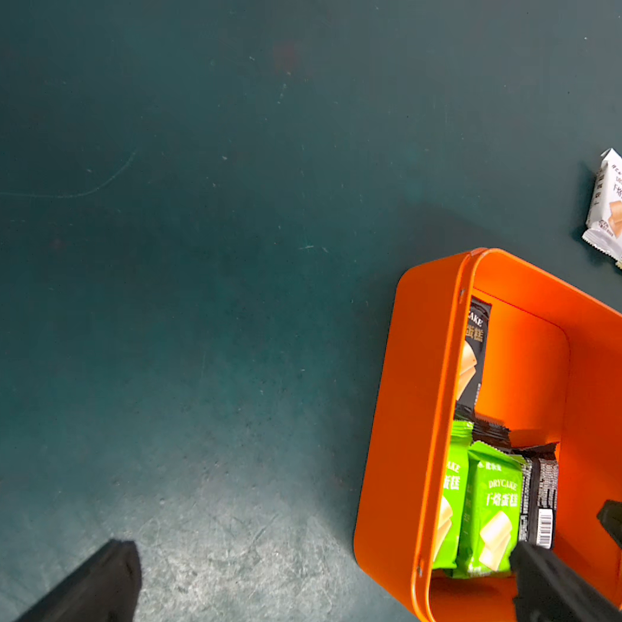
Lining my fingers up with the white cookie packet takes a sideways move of 10.0 inches right.
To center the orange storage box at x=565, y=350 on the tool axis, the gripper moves 7.6 inches right and 2.3 inches down.
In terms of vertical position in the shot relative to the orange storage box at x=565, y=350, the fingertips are further down.
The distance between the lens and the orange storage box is 12.6 inches.
